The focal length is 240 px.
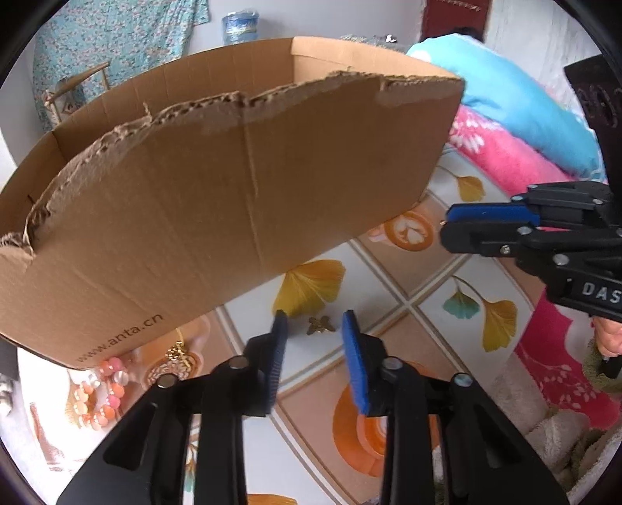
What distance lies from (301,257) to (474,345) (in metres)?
0.122

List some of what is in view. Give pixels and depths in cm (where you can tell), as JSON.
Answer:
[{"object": "orange-pink bead bracelet", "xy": [99, 392]}, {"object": "green plush", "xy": [597, 377]}, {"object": "gold pendant", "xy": [179, 352], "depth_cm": 12.1}]

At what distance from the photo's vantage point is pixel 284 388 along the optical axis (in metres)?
0.108

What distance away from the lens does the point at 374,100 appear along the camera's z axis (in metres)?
0.085

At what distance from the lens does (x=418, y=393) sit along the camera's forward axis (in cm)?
6.2

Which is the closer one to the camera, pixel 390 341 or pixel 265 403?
pixel 265 403

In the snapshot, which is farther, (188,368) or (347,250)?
(347,250)

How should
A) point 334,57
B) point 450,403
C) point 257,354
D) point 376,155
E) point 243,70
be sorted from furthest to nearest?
1. point 243,70
2. point 334,57
3. point 376,155
4. point 257,354
5. point 450,403

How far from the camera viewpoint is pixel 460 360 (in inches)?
4.40

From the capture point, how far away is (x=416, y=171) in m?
0.141

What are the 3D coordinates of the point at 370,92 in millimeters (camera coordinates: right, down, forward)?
(25, -72, 81)

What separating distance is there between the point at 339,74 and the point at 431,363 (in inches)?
5.81

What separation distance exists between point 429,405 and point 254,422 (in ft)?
0.275

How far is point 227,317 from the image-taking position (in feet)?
0.433

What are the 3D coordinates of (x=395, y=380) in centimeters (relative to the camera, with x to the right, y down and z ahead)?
(2.8, 4.0, 7.0)

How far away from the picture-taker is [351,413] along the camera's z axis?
103mm

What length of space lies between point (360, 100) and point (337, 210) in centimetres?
6.2

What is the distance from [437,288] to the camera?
13.7 centimetres
